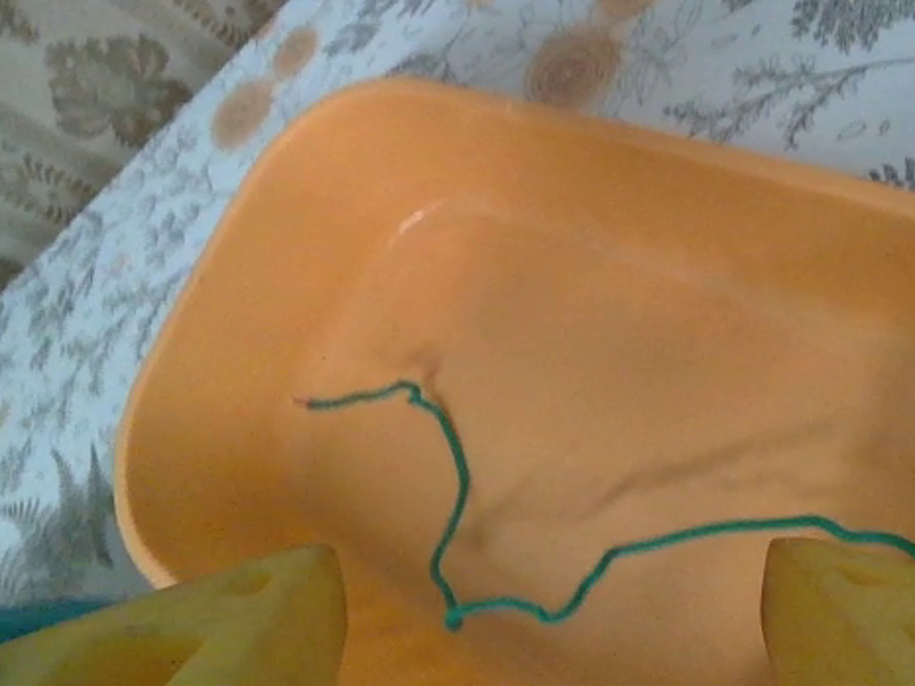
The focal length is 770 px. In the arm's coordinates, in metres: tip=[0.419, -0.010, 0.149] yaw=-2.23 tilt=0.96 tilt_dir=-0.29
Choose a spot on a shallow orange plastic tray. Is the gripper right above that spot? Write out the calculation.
Shallow orange plastic tray: pixel (668, 331)
Spot straight below the gripper: (779, 609)
Error right in the image ~ -0.022 m
Error up in the image ~ 0.080 m
Image right, in the arm's axes = (cos(yaw), sin(yaw)) = (cos(-2.23), sin(-2.23)) = (-0.612, -0.790)
Image up, in the arm's axes = (-sin(yaw), cos(yaw)) = (0.790, -0.612)
Move = error right * image right + error up * image up = -0.022 * (-0.612, -0.790) + 0.080 * (0.790, -0.612) = (0.077, -0.032) m
Goal = tip + move = (0.419, -0.010) + (0.077, -0.032) = (0.496, -0.042) m
Length of the move = sqrt(0.077**2 + (-0.032)**2) = 0.083 m
Lined up (within 0.02 m)? 0.083 >= 0.02, so no
